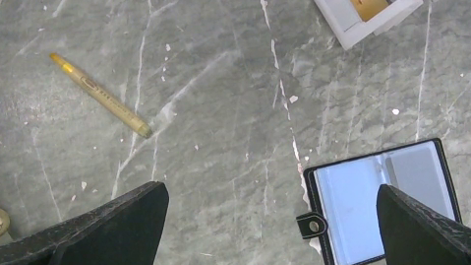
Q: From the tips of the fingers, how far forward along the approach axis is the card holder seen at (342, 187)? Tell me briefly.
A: About 13.0 cm along the axis.
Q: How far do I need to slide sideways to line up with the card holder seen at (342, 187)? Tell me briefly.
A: Around 5.2 cm to the right.
